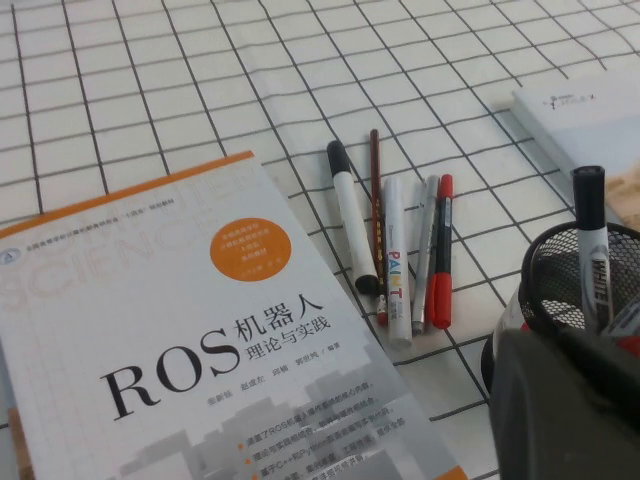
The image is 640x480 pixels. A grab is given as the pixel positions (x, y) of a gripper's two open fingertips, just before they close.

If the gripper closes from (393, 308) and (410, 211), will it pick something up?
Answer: No

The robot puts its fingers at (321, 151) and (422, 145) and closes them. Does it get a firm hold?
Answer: No

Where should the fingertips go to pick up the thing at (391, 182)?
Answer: [[337, 238], [458, 233]]

